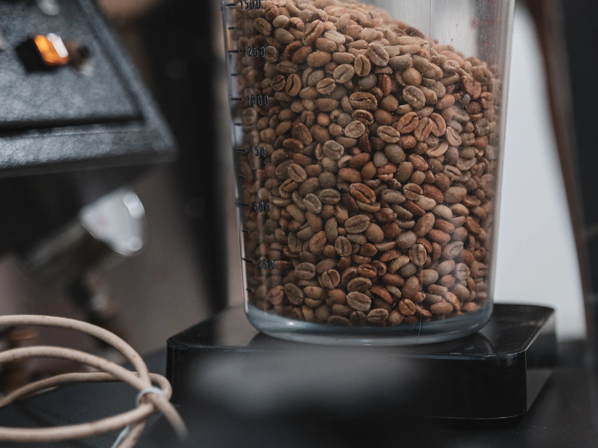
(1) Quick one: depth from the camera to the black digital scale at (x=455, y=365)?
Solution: I'd estimate 45 centimeters.
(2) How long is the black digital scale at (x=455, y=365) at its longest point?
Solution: It's about 17 centimeters long.
